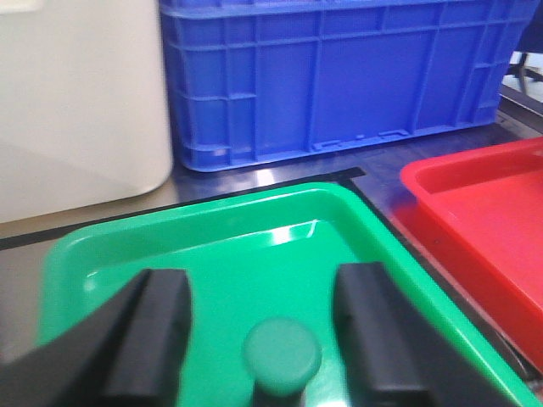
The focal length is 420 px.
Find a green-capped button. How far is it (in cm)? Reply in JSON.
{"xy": [282, 349], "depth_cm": 20.0}
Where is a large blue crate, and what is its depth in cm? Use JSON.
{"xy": [280, 80], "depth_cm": 41.9}
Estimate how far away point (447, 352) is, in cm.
7.8
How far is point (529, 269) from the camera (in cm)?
34.7
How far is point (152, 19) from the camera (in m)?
0.34
